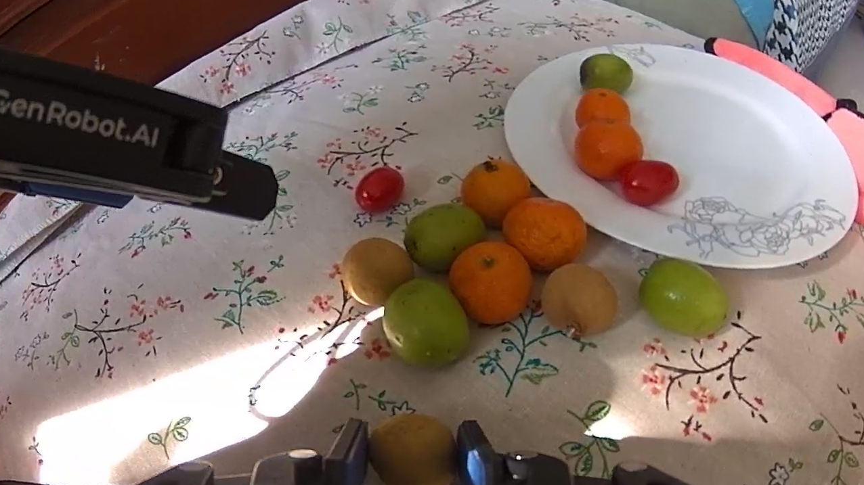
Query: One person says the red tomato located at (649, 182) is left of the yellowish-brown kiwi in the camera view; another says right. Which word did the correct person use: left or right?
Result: right
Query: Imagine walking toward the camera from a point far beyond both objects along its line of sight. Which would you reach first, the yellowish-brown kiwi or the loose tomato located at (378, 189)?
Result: the loose tomato
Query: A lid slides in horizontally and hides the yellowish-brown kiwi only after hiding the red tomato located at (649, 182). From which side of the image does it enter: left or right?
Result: right
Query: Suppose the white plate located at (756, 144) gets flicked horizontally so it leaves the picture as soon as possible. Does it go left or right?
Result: right
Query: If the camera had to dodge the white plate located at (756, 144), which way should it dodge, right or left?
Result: left
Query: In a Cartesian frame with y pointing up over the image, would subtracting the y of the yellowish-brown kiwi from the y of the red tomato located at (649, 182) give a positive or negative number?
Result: positive
